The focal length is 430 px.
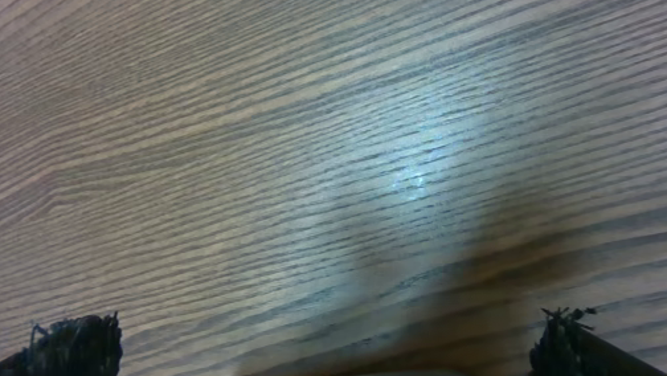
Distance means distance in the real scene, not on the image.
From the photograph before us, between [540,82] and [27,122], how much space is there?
282 mm

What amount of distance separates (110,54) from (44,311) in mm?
157

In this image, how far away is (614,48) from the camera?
0.548 feet

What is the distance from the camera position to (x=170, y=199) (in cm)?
22.7

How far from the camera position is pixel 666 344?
164 mm

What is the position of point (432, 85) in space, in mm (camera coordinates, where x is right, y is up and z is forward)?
(43, 45, 188)

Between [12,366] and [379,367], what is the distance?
0.518ft

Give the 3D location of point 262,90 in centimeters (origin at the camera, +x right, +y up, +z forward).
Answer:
(-3.5, 4.8, 21.1)

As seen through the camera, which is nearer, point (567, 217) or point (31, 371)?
point (31, 371)

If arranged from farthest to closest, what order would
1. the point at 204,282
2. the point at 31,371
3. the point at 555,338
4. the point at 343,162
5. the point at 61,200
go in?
the point at 61,200 > the point at 204,282 > the point at 343,162 > the point at 555,338 > the point at 31,371

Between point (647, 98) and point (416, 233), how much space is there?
0.343ft

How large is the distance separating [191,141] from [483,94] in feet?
0.476

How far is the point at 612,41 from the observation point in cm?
16.7

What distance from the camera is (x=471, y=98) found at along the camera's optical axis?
0.600 ft

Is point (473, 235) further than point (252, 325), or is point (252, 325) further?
point (252, 325)

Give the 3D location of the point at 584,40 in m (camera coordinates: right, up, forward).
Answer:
(0.101, 0.059, 0.170)

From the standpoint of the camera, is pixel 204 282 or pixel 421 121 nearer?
pixel 421 121

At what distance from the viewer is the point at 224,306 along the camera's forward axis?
21.9 cm

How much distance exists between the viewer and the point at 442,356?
0.188 m

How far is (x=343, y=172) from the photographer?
20.0 cm

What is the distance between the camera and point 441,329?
0.616ft

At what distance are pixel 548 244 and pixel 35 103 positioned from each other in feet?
0.945

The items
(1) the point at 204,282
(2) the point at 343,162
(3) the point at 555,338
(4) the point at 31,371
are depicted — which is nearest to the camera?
(4) the point at 31,371
